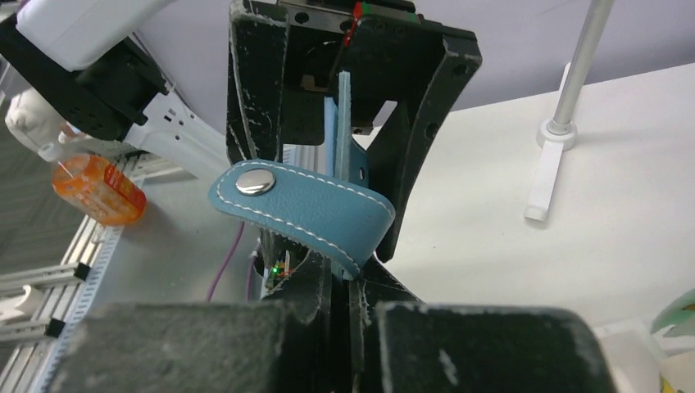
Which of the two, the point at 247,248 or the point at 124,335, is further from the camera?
the point at 247,248

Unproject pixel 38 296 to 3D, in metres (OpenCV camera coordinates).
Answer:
(-0.590, 0.191, 0.676)

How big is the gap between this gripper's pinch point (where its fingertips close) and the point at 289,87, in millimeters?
83

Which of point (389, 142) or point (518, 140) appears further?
point (518, 140)

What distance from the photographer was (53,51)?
30.0 cm

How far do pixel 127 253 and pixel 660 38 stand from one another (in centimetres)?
107.6

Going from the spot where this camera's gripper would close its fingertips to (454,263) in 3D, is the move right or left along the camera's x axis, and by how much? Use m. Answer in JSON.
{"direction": "right", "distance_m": 0.162}

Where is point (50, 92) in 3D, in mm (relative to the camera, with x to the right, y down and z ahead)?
(-275, -98, 327)

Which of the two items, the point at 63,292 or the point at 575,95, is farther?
the point at 63,292

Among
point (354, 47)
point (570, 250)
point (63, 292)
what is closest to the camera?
point (354, 47)

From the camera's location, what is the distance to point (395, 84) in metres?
0.18

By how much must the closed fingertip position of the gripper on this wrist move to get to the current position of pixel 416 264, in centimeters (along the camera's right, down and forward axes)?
(10.9, 8.5, 38.6)

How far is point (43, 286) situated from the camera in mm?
683

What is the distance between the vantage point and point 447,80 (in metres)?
0.17

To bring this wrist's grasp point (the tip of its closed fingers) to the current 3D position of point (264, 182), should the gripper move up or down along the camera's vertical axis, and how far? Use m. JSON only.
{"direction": "up", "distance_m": 0.021}

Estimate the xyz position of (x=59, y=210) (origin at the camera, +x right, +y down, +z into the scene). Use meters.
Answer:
(-1.765, 0.080, 2.162)

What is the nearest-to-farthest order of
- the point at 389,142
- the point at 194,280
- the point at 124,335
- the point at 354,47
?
the point at 124,335, the point at 354,47, the point at 389,142, the point at 194,280

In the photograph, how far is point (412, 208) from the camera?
0.60 m

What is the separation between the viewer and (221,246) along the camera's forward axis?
64.6 cm

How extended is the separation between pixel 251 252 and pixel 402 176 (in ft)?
1.60

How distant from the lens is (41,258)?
6.381 feet

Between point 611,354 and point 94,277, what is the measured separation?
82.9 cm

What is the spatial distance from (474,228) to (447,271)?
83 mm

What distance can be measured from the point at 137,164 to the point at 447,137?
2.394 feet

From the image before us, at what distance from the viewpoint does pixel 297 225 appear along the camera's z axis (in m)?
0.09

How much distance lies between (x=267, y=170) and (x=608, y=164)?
2.073 feet

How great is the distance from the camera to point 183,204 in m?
0.74
